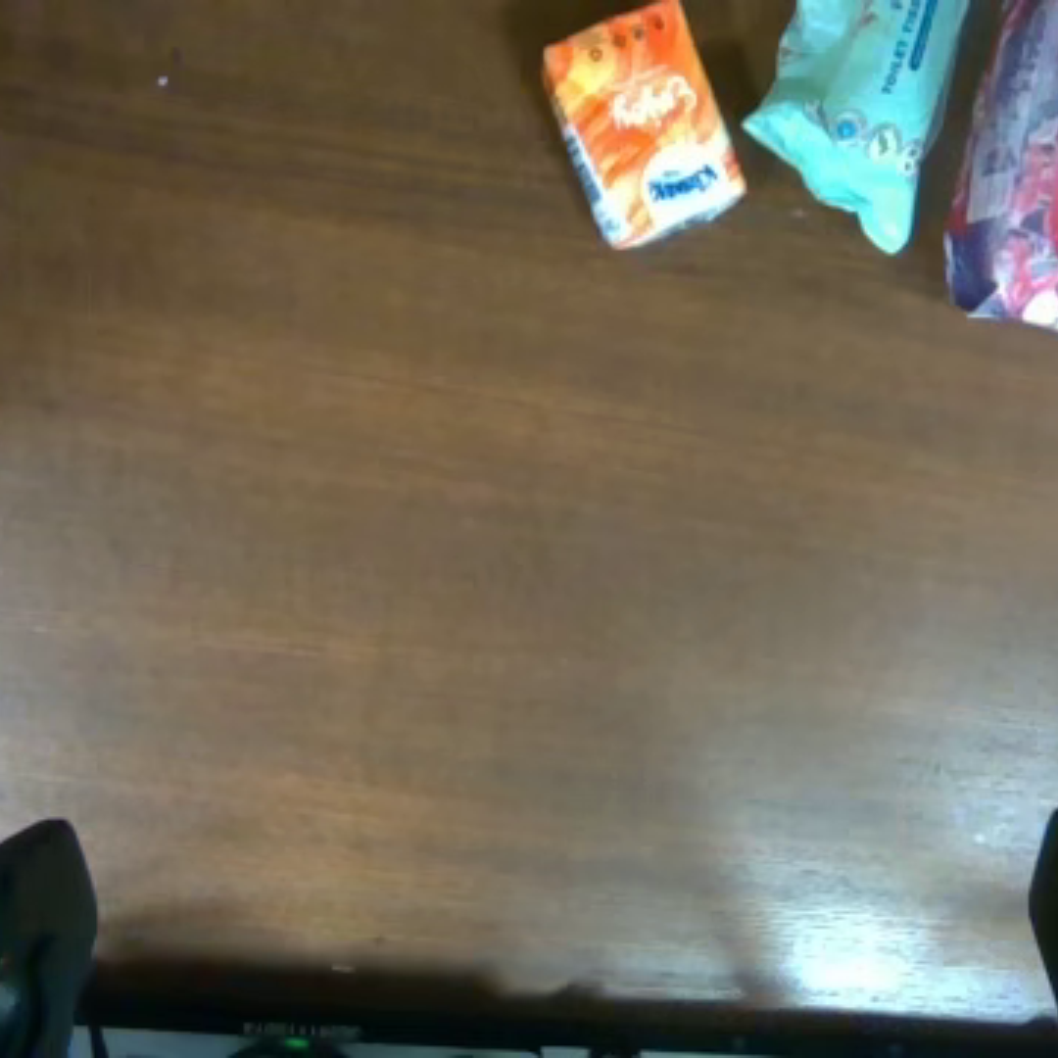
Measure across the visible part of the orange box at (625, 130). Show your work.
Actual size ≈ 5.5 cm
Edge pixels: (570, 152), (713, 98)
Size in pixels = √((713 - 570)² + (152 - 98)²) = 153 px
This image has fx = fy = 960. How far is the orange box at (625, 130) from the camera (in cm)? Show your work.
Distance from the camera = focal length · actual size / size in pixels = 960 · 5.5 / 153 = 34.5 cm
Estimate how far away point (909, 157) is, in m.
0.348
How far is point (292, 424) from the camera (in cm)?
36.5
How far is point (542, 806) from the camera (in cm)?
39.9
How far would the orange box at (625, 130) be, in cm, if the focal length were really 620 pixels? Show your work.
Distance from the camera = focal length · actual size / size in pixels = 620 · 5.5 / 153 = 22.3 cm
